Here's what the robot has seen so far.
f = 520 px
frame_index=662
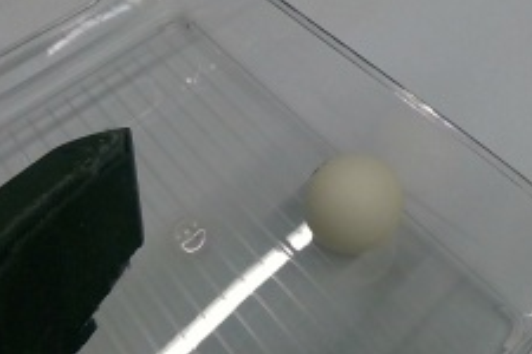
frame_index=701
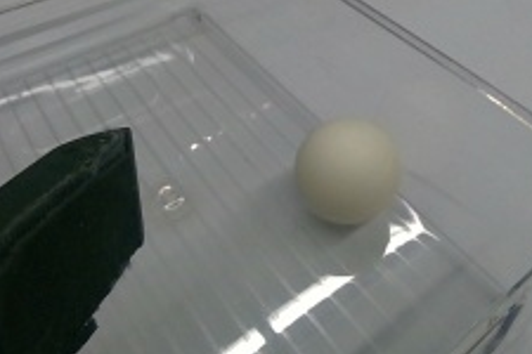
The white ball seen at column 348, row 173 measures 4.2 centimeters across.
